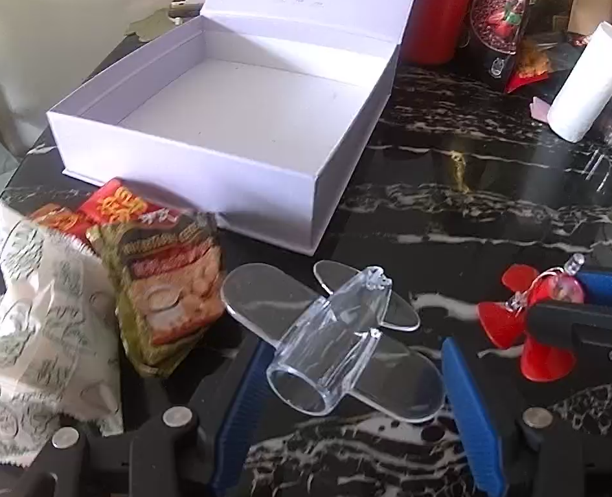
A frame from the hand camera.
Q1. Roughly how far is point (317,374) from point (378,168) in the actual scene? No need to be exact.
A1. Around 22 centimetres

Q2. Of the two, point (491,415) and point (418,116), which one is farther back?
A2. Point (418,116)

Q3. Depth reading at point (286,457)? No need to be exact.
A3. Around 17 centimetres

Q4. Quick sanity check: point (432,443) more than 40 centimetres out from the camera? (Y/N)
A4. N

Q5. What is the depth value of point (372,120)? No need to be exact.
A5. Around 31 centimetres

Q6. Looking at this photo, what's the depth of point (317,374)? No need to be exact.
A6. Around 10 centimetres

